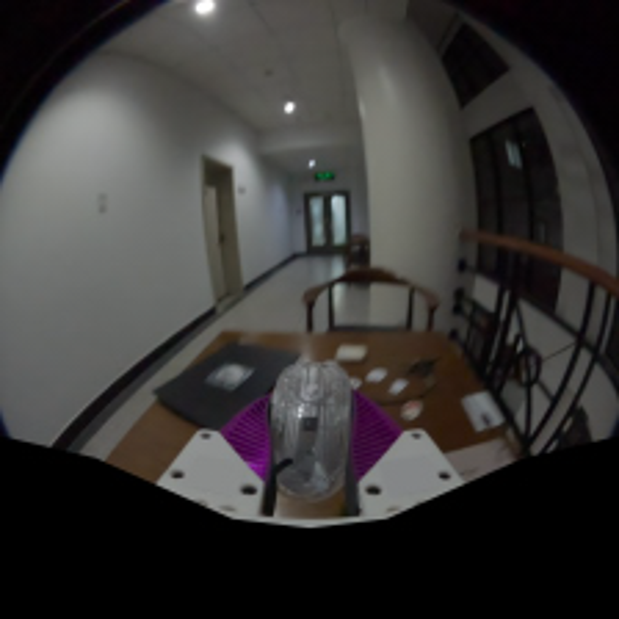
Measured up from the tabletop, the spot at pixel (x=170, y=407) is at 0 mm.
